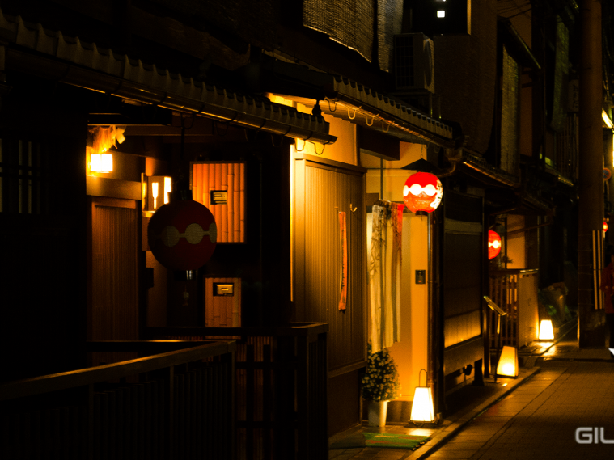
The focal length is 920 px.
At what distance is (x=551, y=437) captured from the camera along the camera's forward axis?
1199 centimetres

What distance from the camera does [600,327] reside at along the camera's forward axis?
21.8 m

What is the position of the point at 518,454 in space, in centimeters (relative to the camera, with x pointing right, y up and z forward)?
(254, -270, 1106)

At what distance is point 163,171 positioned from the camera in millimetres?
10733

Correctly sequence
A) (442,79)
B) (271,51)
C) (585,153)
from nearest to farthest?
(271,51)
(442,79)
(585,153)

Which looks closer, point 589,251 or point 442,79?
point 442,79

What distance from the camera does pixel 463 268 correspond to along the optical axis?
54.8 feet

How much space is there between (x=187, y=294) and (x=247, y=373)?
1.38 meters

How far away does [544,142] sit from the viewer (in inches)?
1027

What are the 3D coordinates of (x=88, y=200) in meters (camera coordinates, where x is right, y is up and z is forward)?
(-2.28, 0.30, 9.69)

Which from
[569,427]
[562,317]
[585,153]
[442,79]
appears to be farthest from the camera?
[562,317]

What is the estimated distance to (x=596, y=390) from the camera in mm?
16103

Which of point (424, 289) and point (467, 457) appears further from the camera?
point (424, 289)

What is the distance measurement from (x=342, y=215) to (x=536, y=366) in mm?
9142

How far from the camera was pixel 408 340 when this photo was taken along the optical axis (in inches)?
552

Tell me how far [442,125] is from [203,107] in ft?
20.7

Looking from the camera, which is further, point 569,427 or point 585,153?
point 585,153

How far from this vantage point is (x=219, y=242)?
1028 cm

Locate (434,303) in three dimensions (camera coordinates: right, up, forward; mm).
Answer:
(1858, -1077, 13470)

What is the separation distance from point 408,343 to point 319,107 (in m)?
5.90

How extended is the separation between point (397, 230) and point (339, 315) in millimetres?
2247

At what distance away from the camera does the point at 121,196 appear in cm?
1008

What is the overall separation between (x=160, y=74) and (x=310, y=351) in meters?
3.65
